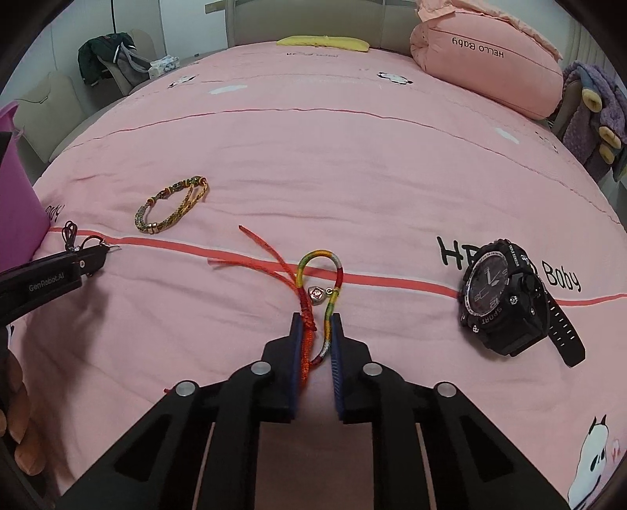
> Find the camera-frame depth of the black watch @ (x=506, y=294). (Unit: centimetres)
8.9
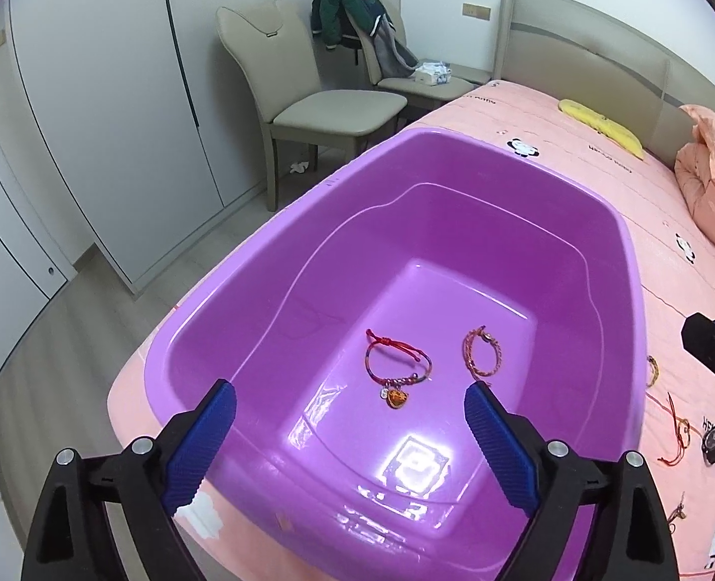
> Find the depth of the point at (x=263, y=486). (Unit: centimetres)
9.6
